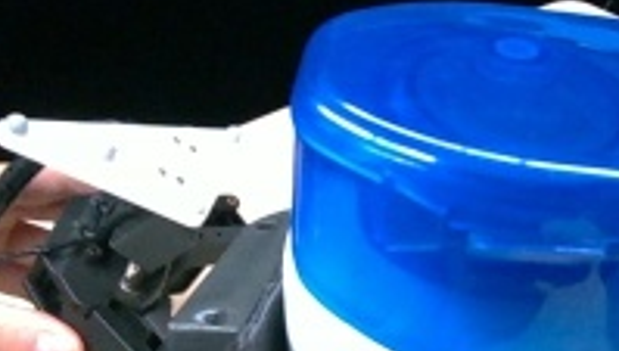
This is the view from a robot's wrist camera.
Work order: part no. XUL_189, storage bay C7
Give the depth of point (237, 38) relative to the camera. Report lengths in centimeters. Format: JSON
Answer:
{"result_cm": 98}
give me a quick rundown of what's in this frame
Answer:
A glossy, translucent blue container with a rounded lid fills the right side, with a white area at its lower edge. On the left are black mechanical parts and a flat white pointed piece with small holes, with part of a person's hand at the edge. The background is mostly black.
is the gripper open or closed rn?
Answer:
Can't tell from this view, since the jaws aren't clearly visible.
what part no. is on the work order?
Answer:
XUL_189
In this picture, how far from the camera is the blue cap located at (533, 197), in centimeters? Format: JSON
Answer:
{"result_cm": 6}
